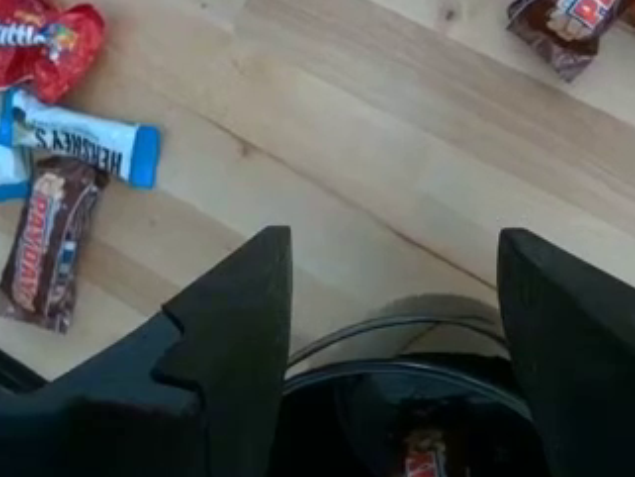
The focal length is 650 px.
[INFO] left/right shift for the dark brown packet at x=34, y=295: left 180 mm
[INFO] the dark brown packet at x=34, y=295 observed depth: 344 mm
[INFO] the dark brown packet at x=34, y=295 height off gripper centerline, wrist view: down 137 mm
